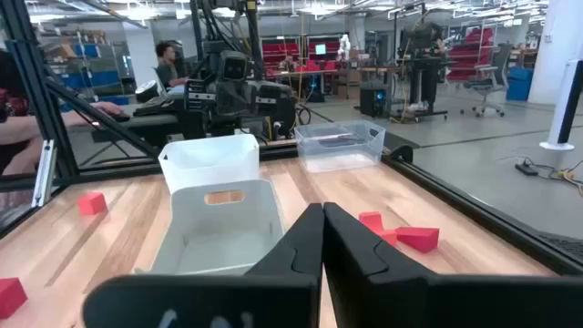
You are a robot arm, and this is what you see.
range to the red block at pixel (13, 296) from gripper tips:
40 cm
